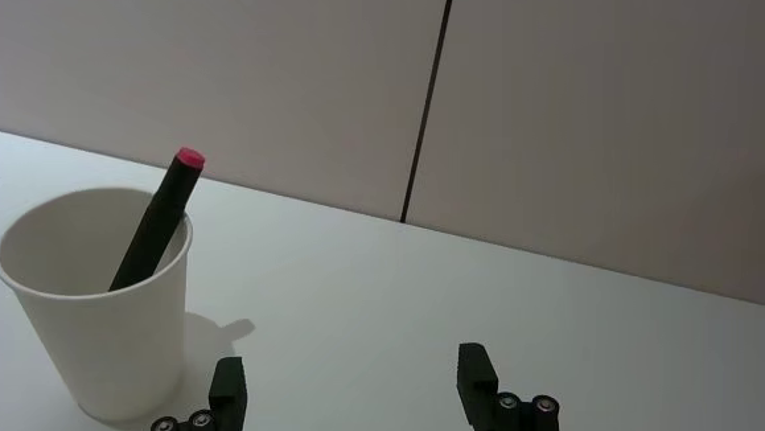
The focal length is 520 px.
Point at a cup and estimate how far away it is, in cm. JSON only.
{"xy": [114, 344], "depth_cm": 26.8}
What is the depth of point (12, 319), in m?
0.361
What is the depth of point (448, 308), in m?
0.416
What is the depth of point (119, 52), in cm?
46.3
